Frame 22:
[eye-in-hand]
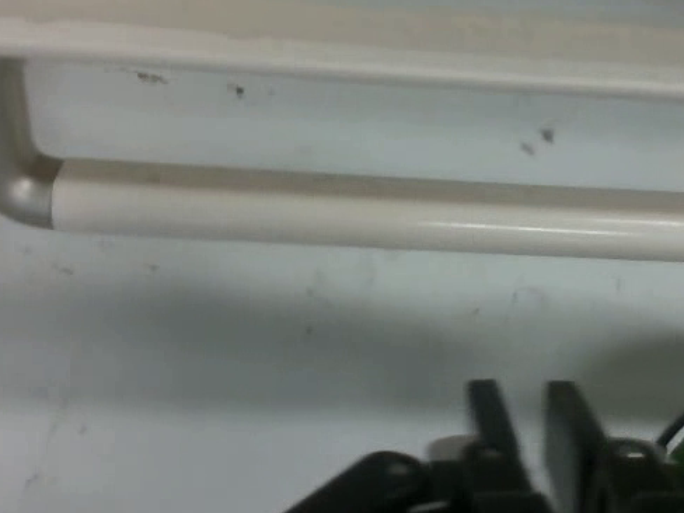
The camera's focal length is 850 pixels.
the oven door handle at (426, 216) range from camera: 227 millimetres
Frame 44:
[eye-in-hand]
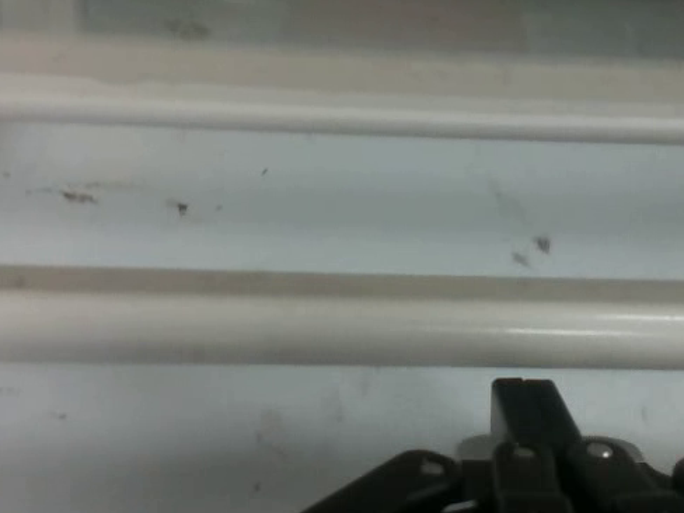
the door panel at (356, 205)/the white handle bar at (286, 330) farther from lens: The door panel
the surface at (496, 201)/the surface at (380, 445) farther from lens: The surface at (496, 201)
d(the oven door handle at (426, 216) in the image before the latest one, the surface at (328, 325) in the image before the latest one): 115 millimetres
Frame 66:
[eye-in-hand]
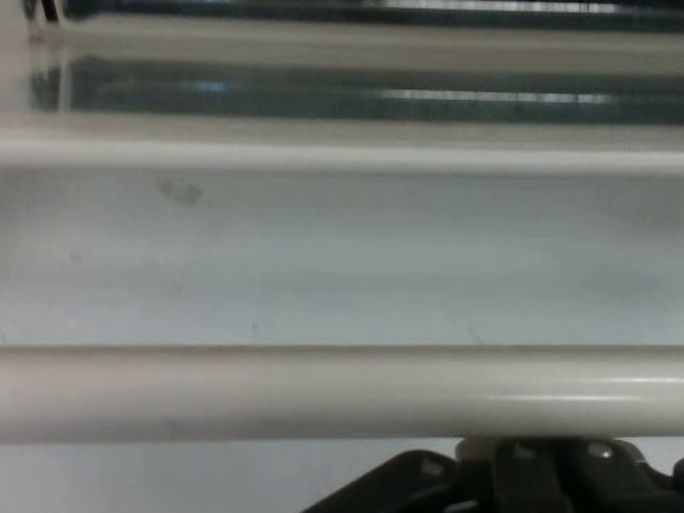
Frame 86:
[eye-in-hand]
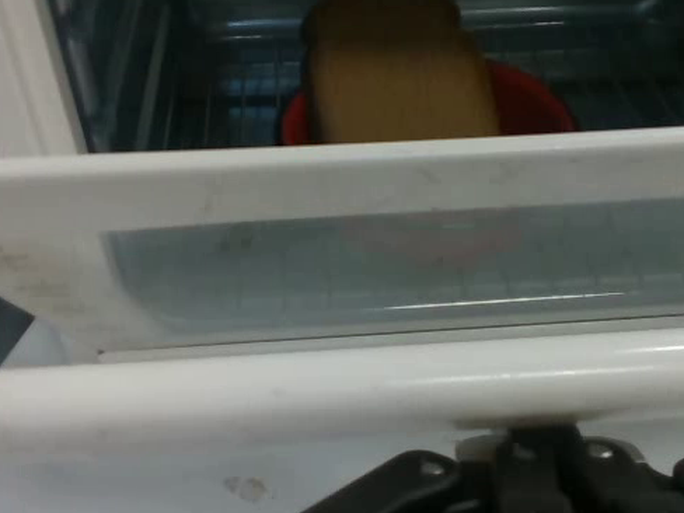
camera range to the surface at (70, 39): 338 millimetres
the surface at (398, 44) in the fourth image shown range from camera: 456 millimetres
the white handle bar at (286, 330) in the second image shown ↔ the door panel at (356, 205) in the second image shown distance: 149 millimetres
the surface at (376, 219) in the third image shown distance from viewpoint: 363 millimetres
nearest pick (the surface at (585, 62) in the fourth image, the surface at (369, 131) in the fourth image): The surface at (369, 131) in the fourth image
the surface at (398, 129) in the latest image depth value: 436 millimetres
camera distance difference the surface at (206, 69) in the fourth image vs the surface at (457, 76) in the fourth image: 182 millimetres
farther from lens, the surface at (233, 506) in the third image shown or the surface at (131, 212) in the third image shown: The surface at (131, 212) in the third image shown
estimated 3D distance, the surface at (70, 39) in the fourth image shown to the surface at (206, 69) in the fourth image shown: 303 millimetres
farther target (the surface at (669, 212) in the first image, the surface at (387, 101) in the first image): The surface at (387, 101) in the first image
